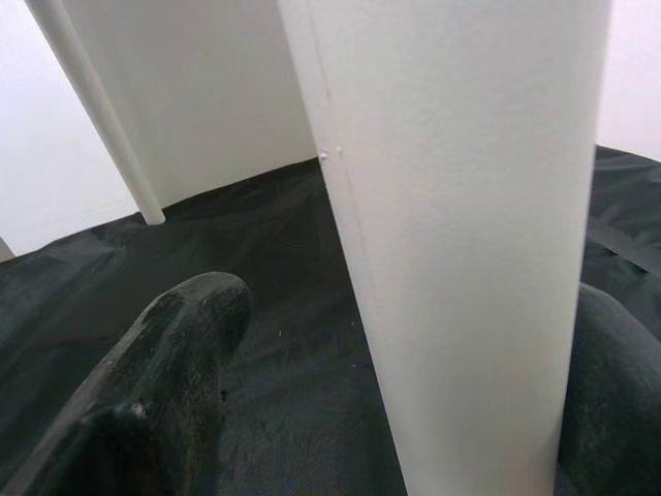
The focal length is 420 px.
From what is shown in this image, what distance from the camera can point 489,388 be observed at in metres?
0.066

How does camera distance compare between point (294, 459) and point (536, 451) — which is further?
point (294, 459)

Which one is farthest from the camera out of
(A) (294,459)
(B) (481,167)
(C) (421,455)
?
(A) (294,459)

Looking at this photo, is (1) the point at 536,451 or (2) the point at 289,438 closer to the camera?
(1) the point at 536,451

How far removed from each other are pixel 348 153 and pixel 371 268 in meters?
0.018

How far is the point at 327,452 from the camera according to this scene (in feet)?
0.780

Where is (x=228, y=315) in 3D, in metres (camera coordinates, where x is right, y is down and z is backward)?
(-0.021, 0.015, -0.085)

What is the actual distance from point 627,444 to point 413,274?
0.039m

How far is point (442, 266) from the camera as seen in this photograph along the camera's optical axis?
0.061 metres

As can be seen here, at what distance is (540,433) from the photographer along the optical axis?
0.232 feet

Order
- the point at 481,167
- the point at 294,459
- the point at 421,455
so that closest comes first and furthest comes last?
the point at 481,167, the point at 421,455, the point at 294,459

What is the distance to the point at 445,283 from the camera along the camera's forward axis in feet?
0.201

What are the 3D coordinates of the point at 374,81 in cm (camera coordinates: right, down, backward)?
(0.6, -2.1, -5.4)

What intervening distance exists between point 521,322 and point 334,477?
0.656 feet

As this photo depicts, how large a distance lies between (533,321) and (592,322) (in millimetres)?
14

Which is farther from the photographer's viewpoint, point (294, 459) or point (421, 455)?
point (294, 459)

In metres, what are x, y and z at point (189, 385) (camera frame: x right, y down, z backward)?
(-0.023, 0.023, -0.067)

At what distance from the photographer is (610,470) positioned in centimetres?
6.3

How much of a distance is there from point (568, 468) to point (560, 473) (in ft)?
0.135

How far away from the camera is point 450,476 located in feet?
0.255

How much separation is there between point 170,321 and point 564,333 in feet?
0.208

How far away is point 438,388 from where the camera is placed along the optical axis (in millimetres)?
68

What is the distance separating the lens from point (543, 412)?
69 mm
